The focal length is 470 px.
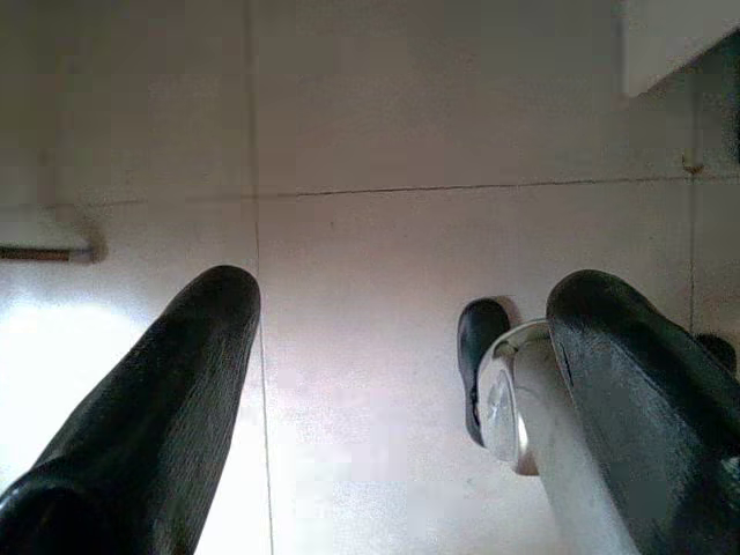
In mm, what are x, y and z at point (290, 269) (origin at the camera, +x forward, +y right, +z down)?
(630, -111, -10)

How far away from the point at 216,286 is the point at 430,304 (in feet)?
1.733

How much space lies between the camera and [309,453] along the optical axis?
0.636m

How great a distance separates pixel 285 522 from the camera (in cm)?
64.4

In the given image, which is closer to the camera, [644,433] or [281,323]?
[644,433]

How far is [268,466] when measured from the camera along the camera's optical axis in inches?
25.43

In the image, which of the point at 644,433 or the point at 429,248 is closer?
the point at 644,433

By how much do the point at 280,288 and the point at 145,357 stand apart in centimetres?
57.4

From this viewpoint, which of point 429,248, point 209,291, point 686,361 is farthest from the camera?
point 429,248

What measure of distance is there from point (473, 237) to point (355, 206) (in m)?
0.157

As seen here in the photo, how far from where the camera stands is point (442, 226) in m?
0.604

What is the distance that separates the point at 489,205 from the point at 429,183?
81 mm

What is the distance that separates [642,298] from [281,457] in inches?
24.83

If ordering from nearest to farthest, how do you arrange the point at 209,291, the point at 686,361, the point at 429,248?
the point at 686,361
the point at 209,291
the point at 429,248

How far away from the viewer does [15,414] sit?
2.274 feet

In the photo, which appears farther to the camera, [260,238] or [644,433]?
[260,238]

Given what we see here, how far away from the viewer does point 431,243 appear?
605mm

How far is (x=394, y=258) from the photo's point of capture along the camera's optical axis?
2.003 ft

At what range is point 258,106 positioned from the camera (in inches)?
24.97

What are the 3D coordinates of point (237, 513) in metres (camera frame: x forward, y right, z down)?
(0.655, -0.191, 0.330)

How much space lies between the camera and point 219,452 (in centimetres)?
7.8

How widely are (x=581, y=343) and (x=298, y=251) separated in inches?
22.02

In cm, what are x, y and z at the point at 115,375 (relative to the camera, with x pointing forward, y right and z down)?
(6.4, -3.6, 1.3)
